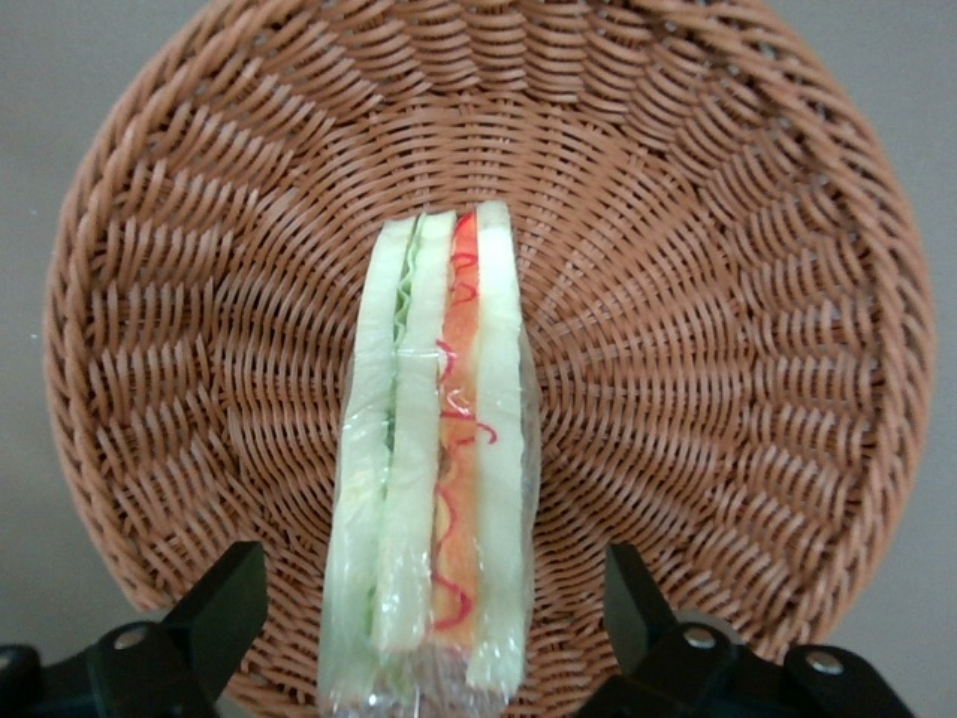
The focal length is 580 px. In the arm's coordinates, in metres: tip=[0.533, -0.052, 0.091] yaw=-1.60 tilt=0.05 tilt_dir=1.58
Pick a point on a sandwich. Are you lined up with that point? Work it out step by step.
Sandwich: pixel (441, 450)
Where the gripper would land: (439, 552)
Offset right in the image ≈ 0.002 m
Offset up in the image ≈ 0.032 m
Image right, in the arm's axes = (cos(yaw), sin(yaw)) = (cos(-1.60), sin(-1.60)) = (-0.029, -1.000)
Image up, in the arm's axes = (-sin(yaw), cos(yaw)) = (1.000, -0.029)
Move = offset right · image right + offset up · image up = 0.002 · (-0.029, -1.000) + 0.032 · (1.000, -0.029) = (0.032, -0.003) m
Target = tip + move = (0.533, -0.052) + (0.032, -0.003) = (0.565, -0.055) m
Length of the move = √(0.032² + (-0.003)²) = 0.032 m
Lined up (within 0.02 m)? 0.032 ≥ 0.02, so no
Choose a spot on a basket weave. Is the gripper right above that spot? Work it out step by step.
Basket weave: pixel (718, 344)
Where the gripper would land: (439, 552)
Offset right in the image ≈ 0.100 m
Offset up in the image ≈ 0.050 m
Image right, in the arm's axes = (cos(yaw), sin(yaw)) = (cos(-1.60), sin(-1.60)) = (-0.029, -1.000)
Image up, in the arm's axes = (-sin(yaw), cos(yaw)) = (1.000, -0.029)
Move = offset right · image right + offset up · image up = 0.100 · (-0.029, -1.000) + 0.050 · (1.000, -0.029) = (0.047, -0.101) m
Target = tip + move = (0.533, -0.052) + (0.047, -0.101) = (0.580, -0.153) m
Length of the move = √(0.047² + (-0.101)²) = 0.111 m
Lined up (within 0.02 m)? 0.111 ≥ 0.02, so no
